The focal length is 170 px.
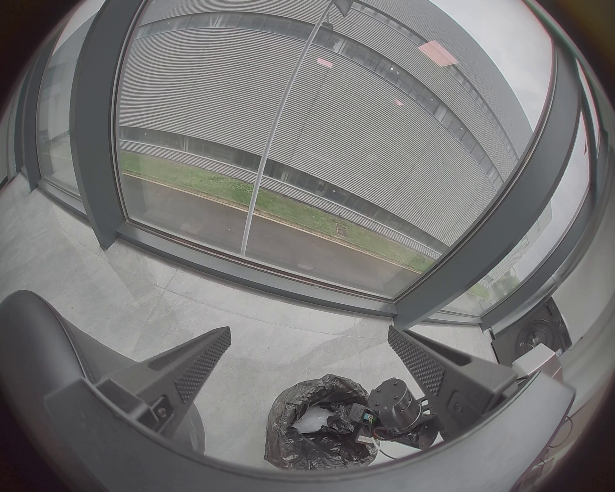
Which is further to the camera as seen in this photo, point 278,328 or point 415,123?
point 278,328

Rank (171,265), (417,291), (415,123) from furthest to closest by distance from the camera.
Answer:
(417,291), (171,265), (415,123)

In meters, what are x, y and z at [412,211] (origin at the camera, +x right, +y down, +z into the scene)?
(0.349, -0.118, 0.487)

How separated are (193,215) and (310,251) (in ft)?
1.444

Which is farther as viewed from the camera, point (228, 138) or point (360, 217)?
point (360, 217)

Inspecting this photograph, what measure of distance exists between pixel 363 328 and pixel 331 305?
185mm

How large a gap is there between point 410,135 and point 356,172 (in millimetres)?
180

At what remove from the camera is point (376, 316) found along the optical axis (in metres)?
0.760

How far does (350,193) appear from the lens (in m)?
0.459

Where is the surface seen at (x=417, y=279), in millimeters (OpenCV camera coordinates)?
(532, 155, 703)

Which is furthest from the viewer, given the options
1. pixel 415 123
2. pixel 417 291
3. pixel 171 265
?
pixel 417 291

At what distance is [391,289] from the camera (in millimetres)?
752

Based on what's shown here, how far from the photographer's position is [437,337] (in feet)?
2.705

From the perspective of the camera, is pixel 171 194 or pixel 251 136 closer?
pixel 251 136

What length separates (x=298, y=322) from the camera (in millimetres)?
593

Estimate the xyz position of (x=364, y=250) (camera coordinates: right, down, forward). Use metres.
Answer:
(0.210, 0.009, 0.598)

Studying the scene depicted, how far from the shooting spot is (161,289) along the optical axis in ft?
1.476

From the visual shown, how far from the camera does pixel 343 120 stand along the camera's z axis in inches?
13.12

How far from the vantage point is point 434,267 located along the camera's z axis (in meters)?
0.642

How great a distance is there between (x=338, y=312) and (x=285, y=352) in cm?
29.6

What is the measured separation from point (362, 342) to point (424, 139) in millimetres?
760

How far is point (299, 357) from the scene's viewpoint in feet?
1.640

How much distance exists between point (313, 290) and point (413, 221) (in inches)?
18.34
